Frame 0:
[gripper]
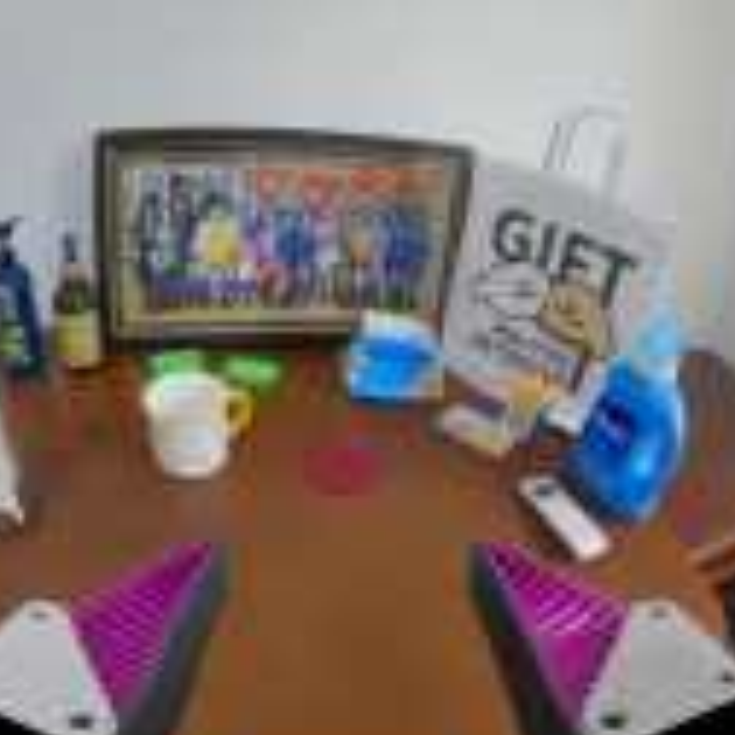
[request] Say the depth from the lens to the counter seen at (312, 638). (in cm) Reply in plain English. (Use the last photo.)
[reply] From the lens, the counter seen at (312, 638) is about 40.8 centimetres away.
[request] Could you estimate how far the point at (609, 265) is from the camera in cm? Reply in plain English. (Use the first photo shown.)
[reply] Looking through the camera, the point at (609, 265) is about 60.2 centimetres away.
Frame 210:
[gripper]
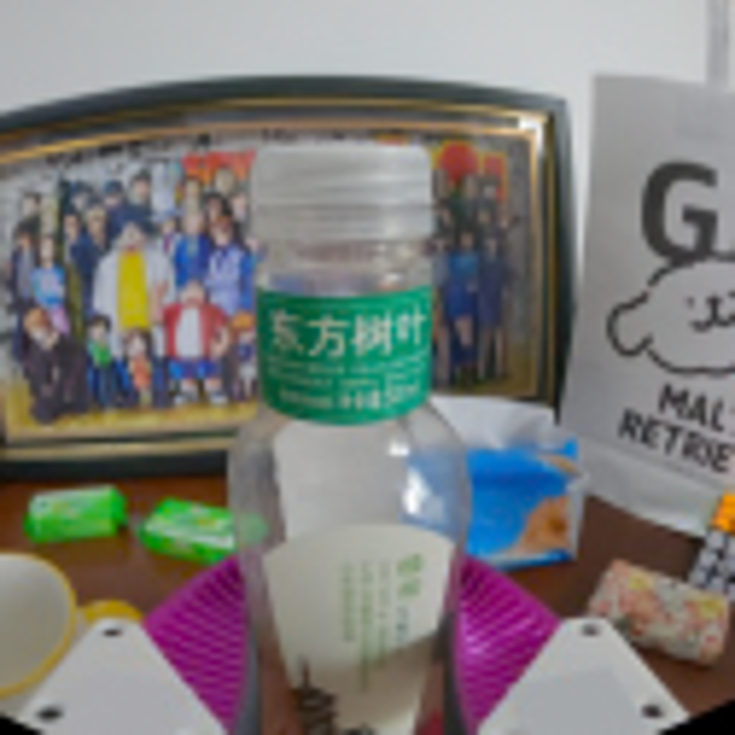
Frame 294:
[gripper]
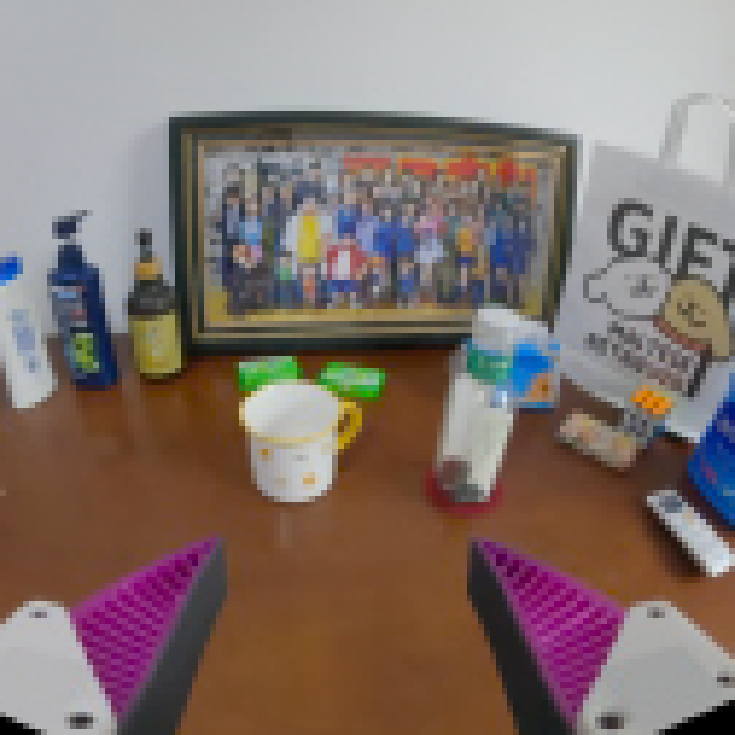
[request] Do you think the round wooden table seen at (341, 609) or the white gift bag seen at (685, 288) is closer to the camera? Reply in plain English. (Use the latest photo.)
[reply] Of the round wooden table seen at (341, 609) and the white gift bag seen at (685, 288), nearest the camera position is the round wooden table.
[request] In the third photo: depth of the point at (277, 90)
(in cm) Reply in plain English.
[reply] Along the camera's viewing axis, the point at (277, 90) is 63.8 centimetres out.
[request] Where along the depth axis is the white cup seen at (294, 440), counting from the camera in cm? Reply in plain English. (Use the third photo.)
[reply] The estimated depth of the white cup seen at (294, 440) from the camera is 45.5 centimetres.
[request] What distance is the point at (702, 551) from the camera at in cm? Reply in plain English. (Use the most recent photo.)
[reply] The photo places the point at (702, 551) at a depth of 42.5 centimetres.
